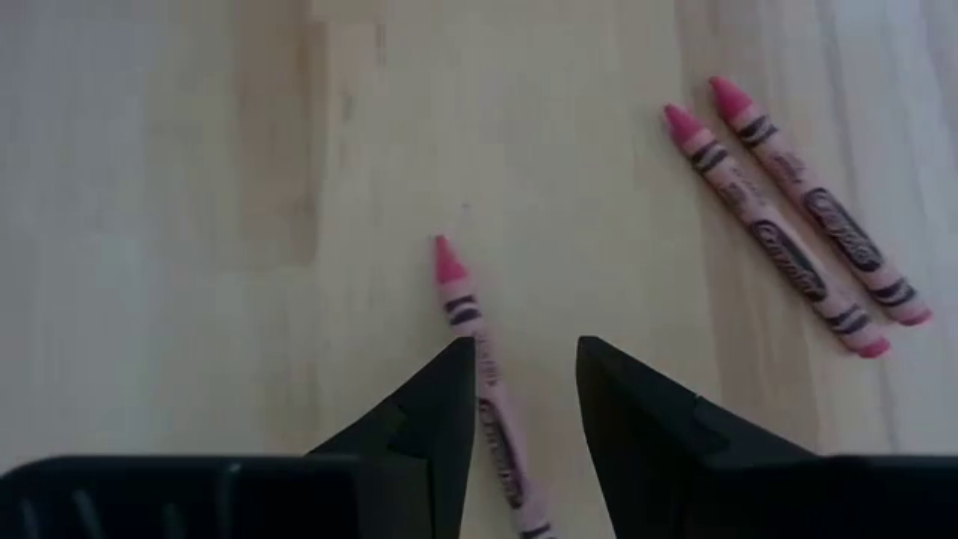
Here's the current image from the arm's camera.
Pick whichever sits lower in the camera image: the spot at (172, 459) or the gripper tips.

the spot at (172, 459)

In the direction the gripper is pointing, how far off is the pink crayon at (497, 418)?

0.8 centimetres

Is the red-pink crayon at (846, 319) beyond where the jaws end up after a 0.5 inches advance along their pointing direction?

yes

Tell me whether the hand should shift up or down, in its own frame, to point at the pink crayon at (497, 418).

down

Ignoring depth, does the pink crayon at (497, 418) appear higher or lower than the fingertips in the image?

lower

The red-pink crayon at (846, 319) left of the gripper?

no

